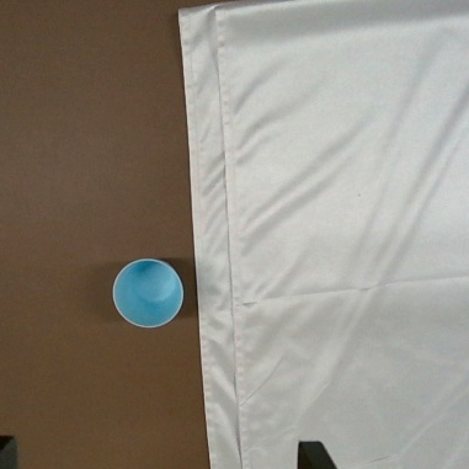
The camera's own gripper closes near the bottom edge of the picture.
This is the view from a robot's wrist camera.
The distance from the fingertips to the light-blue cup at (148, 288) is 44 centimeters.
